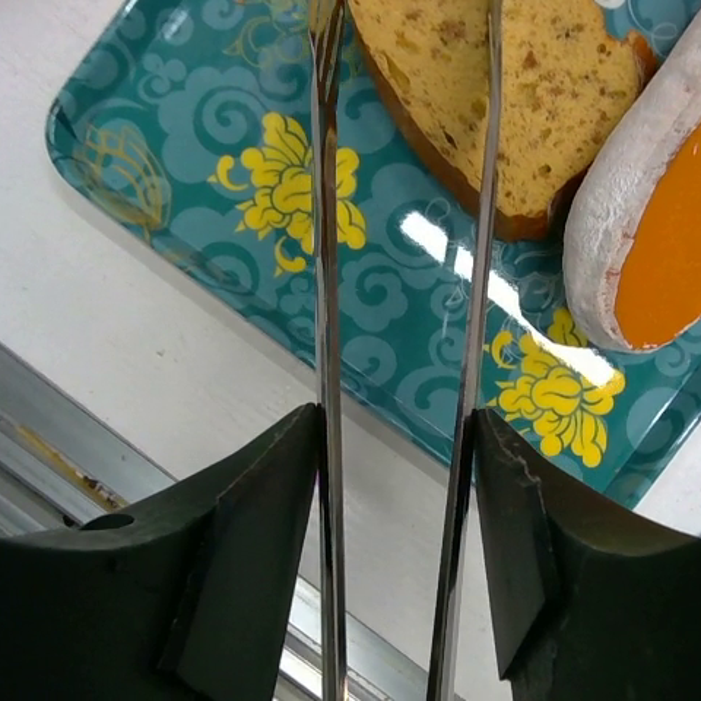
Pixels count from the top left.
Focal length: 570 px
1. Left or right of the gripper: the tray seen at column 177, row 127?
Left
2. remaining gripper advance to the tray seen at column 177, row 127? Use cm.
12.7 cm
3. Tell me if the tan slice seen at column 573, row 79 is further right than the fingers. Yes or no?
Yes
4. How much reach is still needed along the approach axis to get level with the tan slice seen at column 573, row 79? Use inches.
4.9 in
